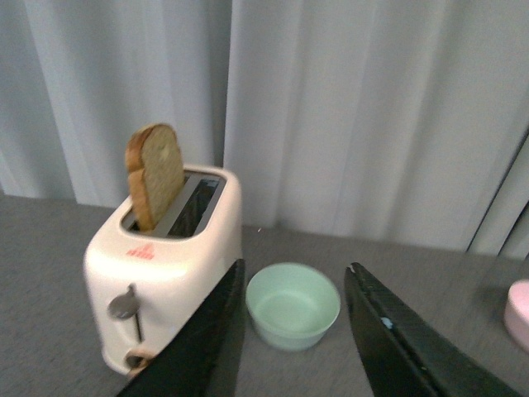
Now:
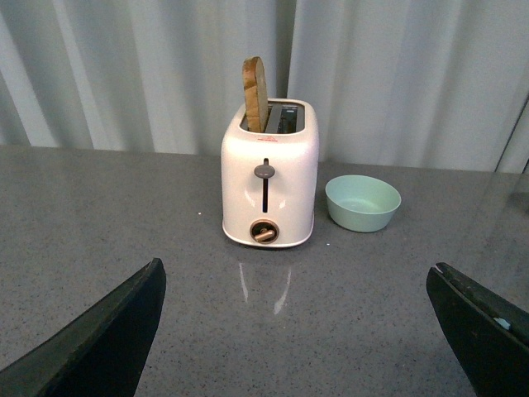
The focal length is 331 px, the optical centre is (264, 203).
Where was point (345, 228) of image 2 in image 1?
[266, 343]
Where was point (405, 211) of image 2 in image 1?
hidden
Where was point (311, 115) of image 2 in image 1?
[228, 198]
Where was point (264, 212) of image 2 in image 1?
[140, 343]
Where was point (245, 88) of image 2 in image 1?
[129, 172]
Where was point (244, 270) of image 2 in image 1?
out of view
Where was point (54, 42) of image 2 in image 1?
out of view
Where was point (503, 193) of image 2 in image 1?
[473, 285]
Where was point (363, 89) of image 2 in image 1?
[314, 152]
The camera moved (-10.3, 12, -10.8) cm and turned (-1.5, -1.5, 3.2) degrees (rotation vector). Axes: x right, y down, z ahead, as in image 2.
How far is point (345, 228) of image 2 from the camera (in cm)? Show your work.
Same point in image 1: (266, 343)
Lens distortion: small
Without the rotation = (266, 343) rotated by (1.5, 1.5, -3.2) degrees = (282, 332)
Disparity in y = 332 − 228 = 104 px
Pixels from centre = 332 − 203 = 129 px
Depth = (focal length × move down − pixels from centre × move ahead) / disparity = (331 × 12 − 129 × (-10.8)) / 104 = (3972 − (-1393.2)) / 104 = 5365.2 / 104 = 51.6 cm
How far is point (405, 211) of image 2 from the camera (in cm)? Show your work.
Same point in image 1: hidden, so can't triangulate
Depth by eye ≈ 57.5 cm
